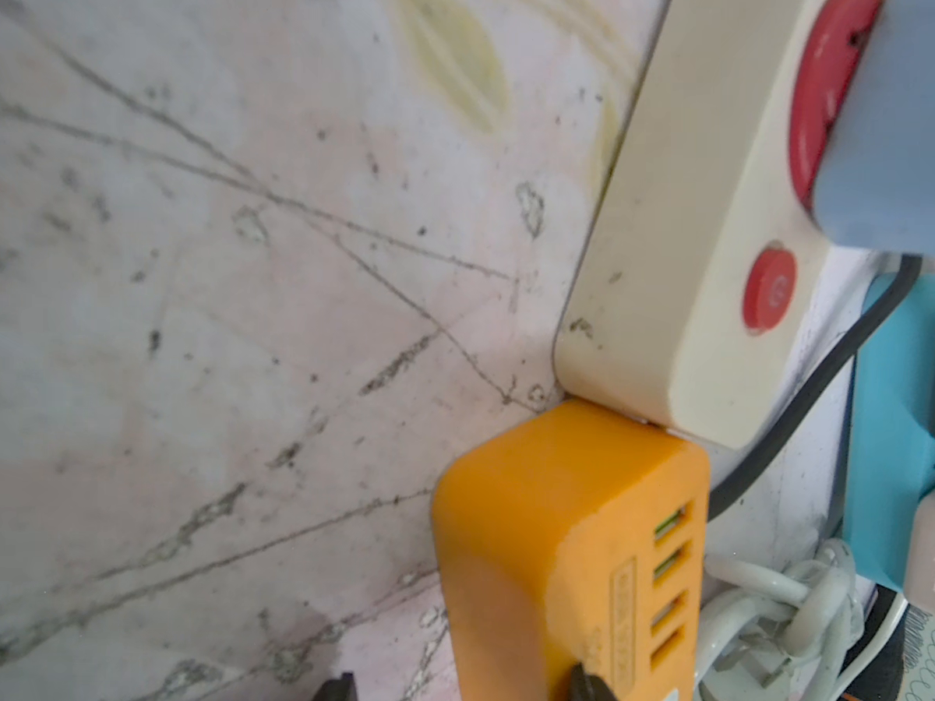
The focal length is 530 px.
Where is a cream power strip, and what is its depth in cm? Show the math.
Position in the image: (707, 248)
Edges: (624, 140), (799, 200)
Span in the image = √((799 − 624)² + (200 − 140)²) = 185 px
Actual span ≈ 3.5 cm
Distance from the camera = focal length × actual span / span in the image = 530 × 3.5 / 185 = 10.0 cm
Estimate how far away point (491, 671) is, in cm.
10.7
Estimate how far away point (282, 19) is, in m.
0.07
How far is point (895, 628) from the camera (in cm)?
40.7
